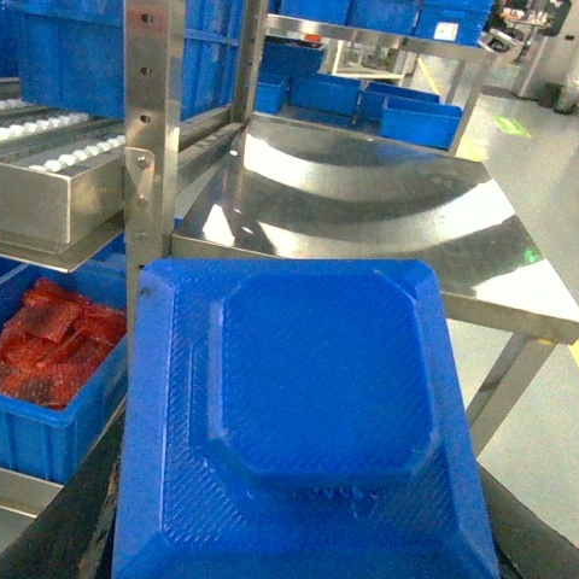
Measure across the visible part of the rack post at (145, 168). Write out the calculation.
True size ≈ 6.7 cm
Edge pixels: (124, 168), (177, 169)
Size in pixels = sqrt((177 - 124)^2 + (169 - 168)^2) = 53 px
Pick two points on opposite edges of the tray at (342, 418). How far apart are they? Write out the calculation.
True size ≈ 4.5 cm
Edge pixels: (126, 418), (466, 418)
Size in pixels = 466 - 126 = 340 px
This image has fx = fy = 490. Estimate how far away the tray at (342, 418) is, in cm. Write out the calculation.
Depth = focal length * true size / size in pixels = 490 * 4.5 / 340 = 6.5 cm
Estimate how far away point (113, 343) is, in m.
1.063
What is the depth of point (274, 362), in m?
0.063
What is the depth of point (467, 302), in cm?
63.2
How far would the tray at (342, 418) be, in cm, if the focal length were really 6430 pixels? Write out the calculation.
Depth = focal length * true size / size in pixels = 6430 * 4.5 / 340 = 85.1 cm
